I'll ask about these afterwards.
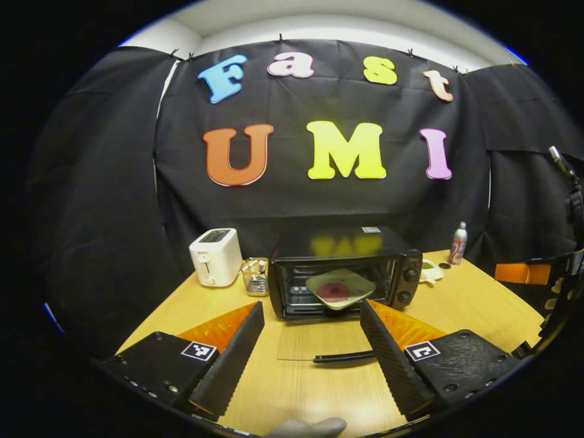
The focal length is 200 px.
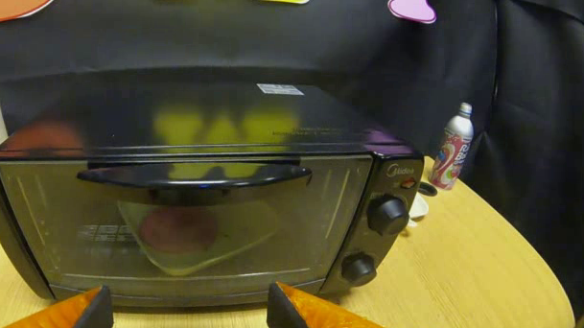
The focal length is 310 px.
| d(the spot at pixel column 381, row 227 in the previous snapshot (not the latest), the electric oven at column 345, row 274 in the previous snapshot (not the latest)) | 7 inches. |
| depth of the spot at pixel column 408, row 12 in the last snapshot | 25 inches. |
